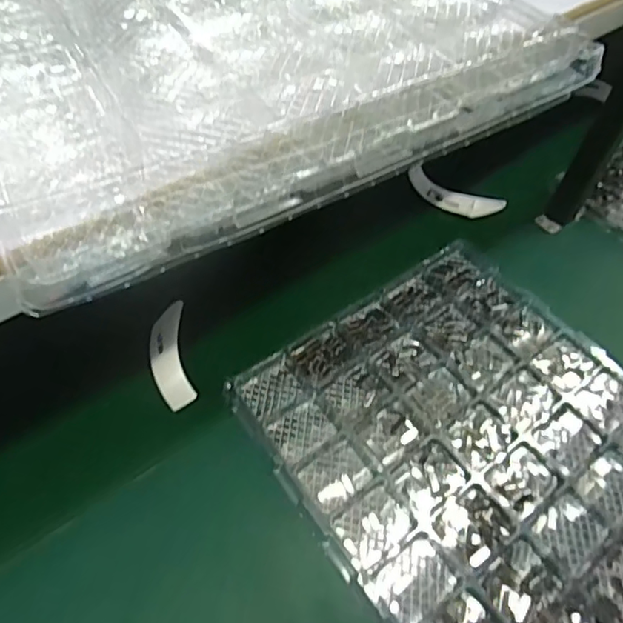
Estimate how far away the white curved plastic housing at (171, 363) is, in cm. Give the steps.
Endpoints: (165, 309), (181, 410)
Physical size ≈ 15.0 cm
Size in the image = √((181 − 165)² + (410 − 309)²) = 102 px
Focal length ≈ 550 px
Distance = focal length × physical size ÷ size in the image = 550 × 15.0 ÷ 102 = 80.9 cm
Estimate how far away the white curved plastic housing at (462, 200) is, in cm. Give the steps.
Endpoints: (407, 171), (503, 210)
Physical size ≈ 19.6 cm
Size in the image = √((503 − 407)² + (210 − 171)²) = 104 px
Distance = focal length × physical size ÷ size in the image = 550 × 19.6 ÷ 104 = 103.7 cm
